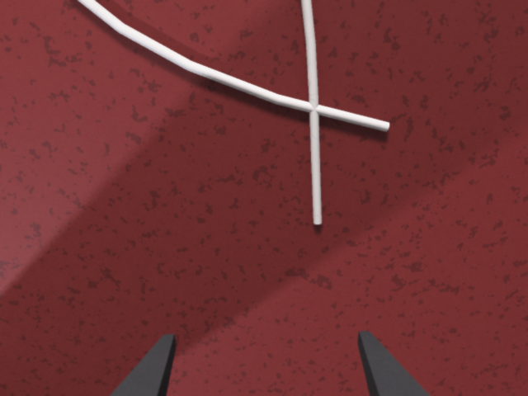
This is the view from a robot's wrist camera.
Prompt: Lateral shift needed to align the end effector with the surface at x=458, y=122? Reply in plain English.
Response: It comes to 0.089 metres right.

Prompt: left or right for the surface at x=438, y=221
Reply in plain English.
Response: I'd say right.

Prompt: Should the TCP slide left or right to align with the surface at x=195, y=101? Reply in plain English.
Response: That's left.

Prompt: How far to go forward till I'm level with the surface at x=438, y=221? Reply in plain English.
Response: 0.122 metres ahead.

